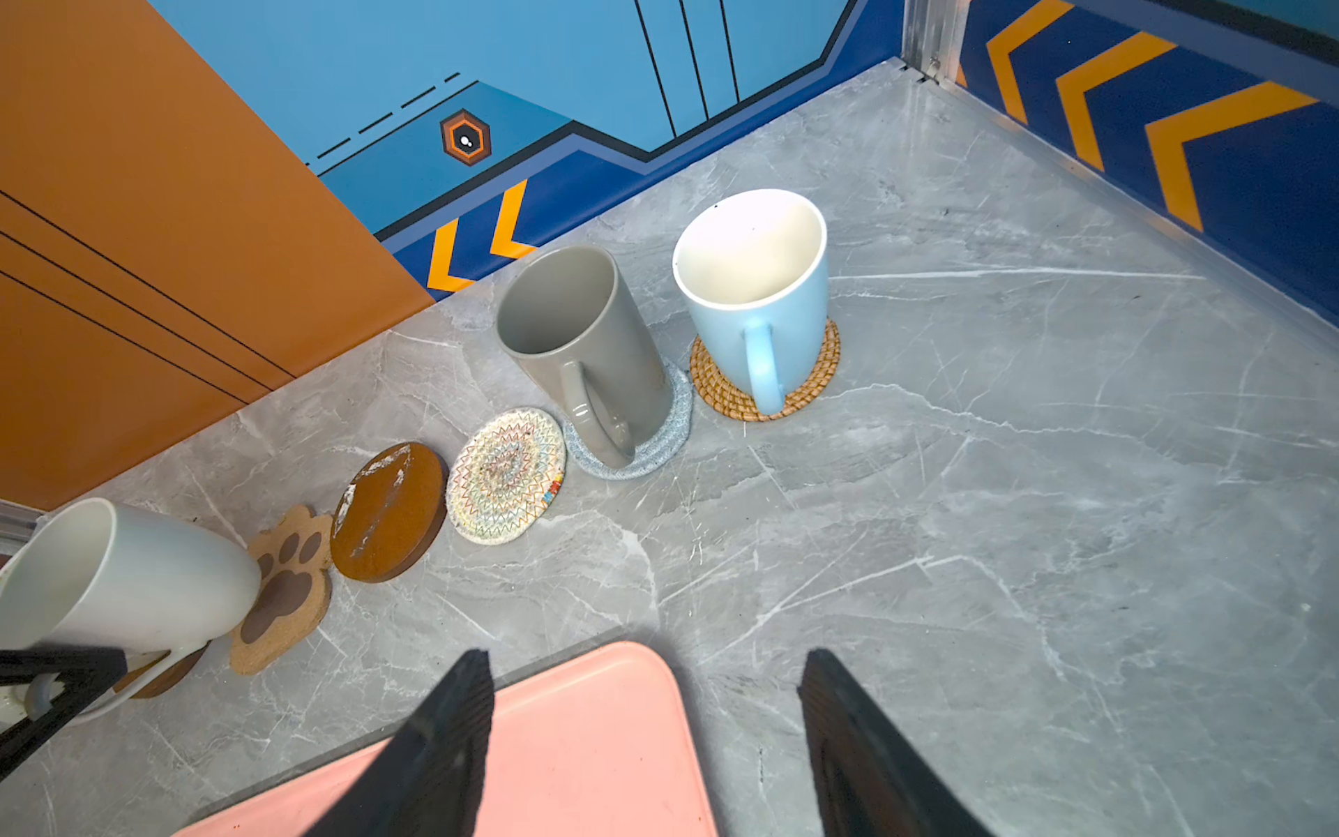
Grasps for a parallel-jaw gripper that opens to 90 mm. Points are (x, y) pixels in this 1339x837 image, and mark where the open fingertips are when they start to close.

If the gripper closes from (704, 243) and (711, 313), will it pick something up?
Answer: No

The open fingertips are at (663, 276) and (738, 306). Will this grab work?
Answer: Yes

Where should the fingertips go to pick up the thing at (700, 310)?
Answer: [[682, 317], [835, 266]]

